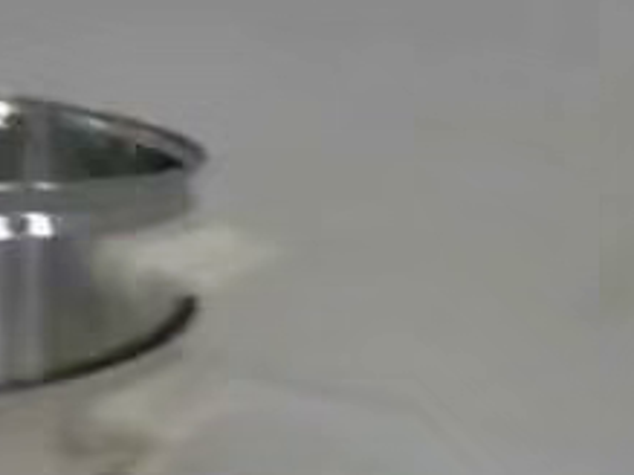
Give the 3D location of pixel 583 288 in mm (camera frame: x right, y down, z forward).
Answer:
(189, 36, 660)

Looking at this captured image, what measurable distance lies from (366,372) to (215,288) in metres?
0.131

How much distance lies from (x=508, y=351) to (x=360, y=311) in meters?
0.112

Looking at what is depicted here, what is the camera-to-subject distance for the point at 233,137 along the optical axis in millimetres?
719

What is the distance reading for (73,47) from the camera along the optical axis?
0.766 metres

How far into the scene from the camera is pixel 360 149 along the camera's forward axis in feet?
2.273

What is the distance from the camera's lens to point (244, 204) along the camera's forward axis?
2.363ft

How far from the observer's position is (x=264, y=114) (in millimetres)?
711

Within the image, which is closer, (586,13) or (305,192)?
(586,13)

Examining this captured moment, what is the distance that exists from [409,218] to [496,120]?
93 mm

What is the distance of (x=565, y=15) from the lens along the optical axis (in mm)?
644

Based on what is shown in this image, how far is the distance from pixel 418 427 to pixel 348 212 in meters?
0.167

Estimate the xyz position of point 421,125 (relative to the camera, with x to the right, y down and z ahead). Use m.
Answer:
(0.076, -0.079, 0.679)

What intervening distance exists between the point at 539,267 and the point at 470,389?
0.103 m

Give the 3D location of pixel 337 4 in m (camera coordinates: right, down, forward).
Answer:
(0.016, -0.166, 0.692)

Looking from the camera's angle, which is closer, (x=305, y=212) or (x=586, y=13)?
(x=586, y=13)

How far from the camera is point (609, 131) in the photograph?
2.112ft

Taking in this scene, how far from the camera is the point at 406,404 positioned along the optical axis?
70.4 centimetres

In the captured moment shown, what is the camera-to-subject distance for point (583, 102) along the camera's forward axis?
25.46 inches

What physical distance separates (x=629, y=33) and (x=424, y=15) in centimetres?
14.2
